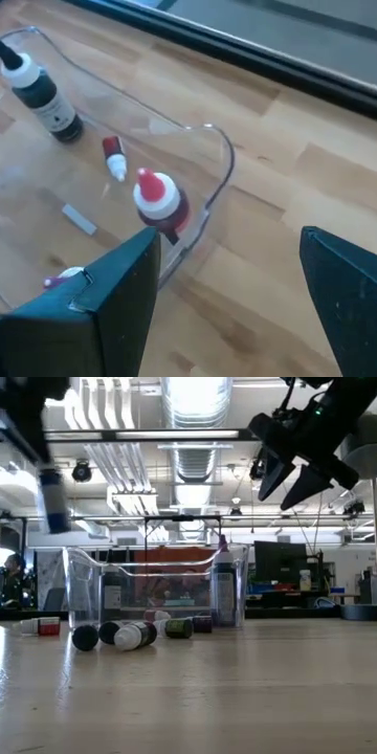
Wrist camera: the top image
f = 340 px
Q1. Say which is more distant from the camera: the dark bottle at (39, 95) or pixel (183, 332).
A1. The dark bottle at (39, 95).

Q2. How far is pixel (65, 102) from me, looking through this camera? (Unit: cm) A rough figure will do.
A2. 35 cm.

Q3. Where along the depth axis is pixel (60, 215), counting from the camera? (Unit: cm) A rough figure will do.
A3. 34 cm.

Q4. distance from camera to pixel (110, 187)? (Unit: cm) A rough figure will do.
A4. 34 cm.

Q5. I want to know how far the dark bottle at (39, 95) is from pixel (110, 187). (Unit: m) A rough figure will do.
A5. 0.11 m.

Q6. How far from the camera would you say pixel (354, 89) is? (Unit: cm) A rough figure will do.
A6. 33 cm.

